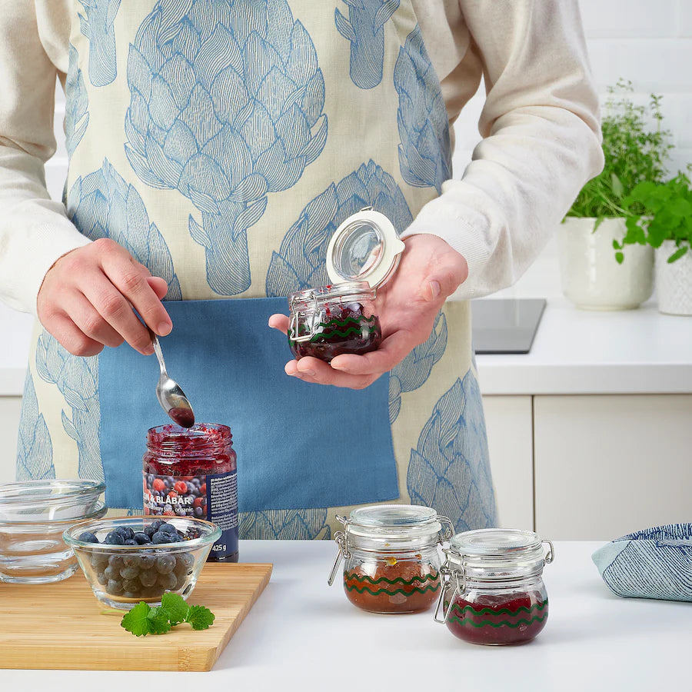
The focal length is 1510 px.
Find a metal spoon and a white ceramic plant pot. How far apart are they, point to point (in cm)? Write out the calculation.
Metal spoon: pixel (171, 392), depth ≈ 126.2 cm
White ceramic plant pot: pixel (602, 266), depth ≈ 231.8 cm
Gap across the image ≈ 56.4 cm
Depth gap = 231.8 − 126.2 = 105.6 cm
Straight-line distance = √(gap across the image² + depth gap²) = √(56.4² + 105.6²) = 119.7 cm
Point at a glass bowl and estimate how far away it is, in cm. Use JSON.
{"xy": [141, 561], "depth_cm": 108.6}
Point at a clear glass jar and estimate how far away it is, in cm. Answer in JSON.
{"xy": [194, 480], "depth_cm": 118.6}
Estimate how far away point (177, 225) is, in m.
1.364
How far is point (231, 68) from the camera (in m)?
1.349
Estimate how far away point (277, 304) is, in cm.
135.6
